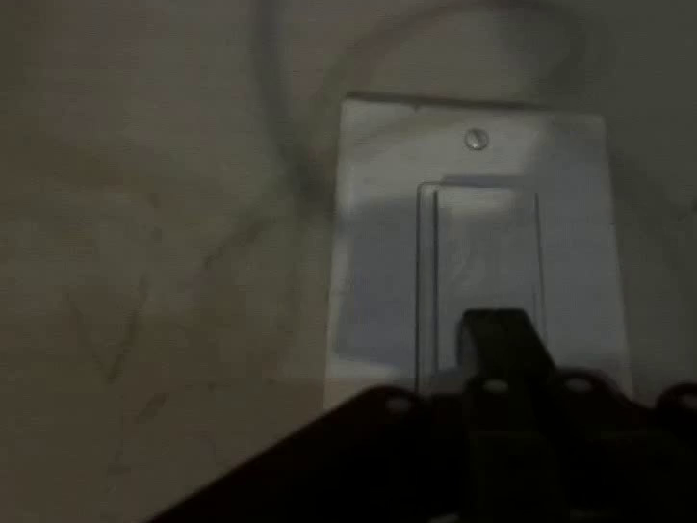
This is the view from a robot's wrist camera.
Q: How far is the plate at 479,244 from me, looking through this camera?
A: Around 20.1 cm.
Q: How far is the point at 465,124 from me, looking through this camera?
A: Around 21.6 cm.
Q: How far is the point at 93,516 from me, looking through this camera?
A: Around 17.2 cm.
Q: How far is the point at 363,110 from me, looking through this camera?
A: Around 21.6 cm.
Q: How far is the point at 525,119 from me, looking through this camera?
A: Around 21.8 cm.
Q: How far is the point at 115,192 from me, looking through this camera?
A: Around 20.5 cm.
